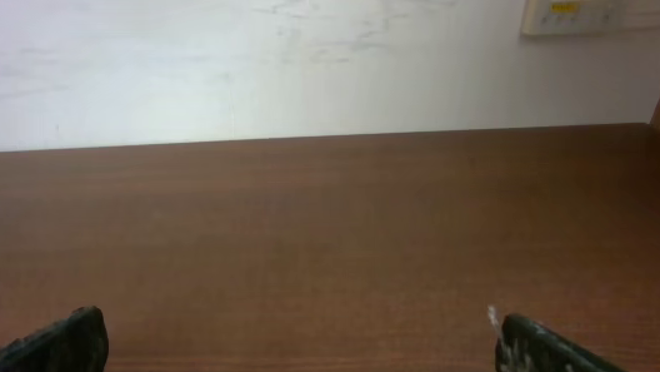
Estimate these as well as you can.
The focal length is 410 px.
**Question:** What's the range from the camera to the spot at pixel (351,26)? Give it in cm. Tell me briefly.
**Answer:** I'd say 55.5 cm.

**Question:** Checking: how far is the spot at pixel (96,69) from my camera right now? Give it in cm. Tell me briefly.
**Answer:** Its depth is about 54.7 cm.

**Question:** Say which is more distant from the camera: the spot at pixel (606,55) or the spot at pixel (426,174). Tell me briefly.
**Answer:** The spot at pixel (606,55) is more distant.

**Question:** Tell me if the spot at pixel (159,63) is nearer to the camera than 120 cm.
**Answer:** Yes

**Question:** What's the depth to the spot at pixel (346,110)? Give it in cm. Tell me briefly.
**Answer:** The camera is 61.3 cm from the spot at pixel (346,110).

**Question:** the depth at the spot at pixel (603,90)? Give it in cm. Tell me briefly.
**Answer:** It's 63.7 cm away.

